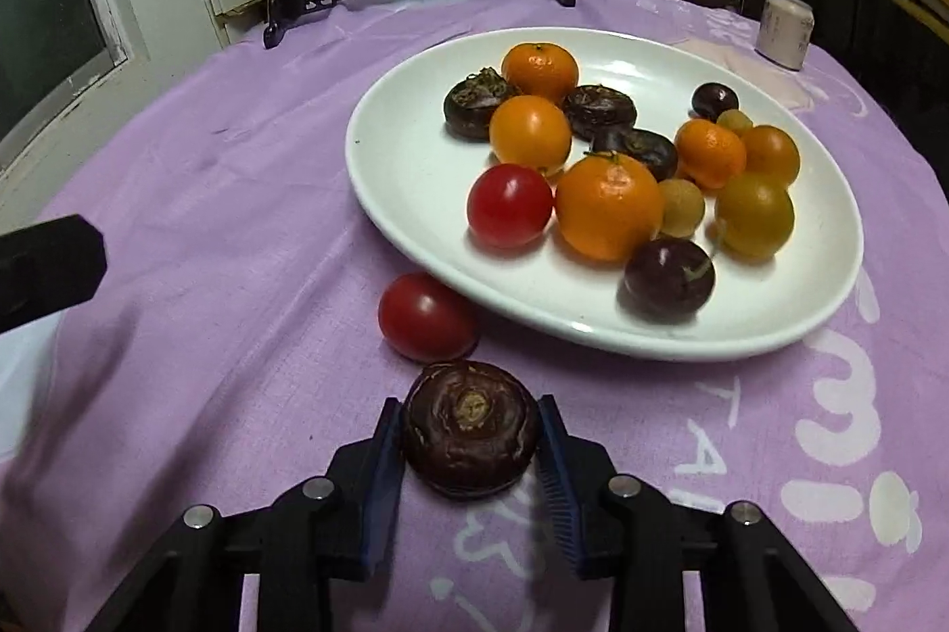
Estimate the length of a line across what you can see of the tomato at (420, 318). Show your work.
Real size: about 3.4 cm
Edge pixels: (382, 294), (472, 352)
Size in the image = sqrt((472 - 382)^2 + (352 - 294)^2) = 107 px
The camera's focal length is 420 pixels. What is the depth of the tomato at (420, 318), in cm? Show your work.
Distance from the camera = focal length * real size / size in the image = 420 * 3.4 / 107 = 13.3 cm
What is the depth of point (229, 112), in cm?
27.2
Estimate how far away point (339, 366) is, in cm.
14.1
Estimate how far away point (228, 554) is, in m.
0.06
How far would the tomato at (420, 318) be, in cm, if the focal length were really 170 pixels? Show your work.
Distance from the camera = focal length * real size / size in the image = 170 * 3.4 / 107 = 5.4 cm
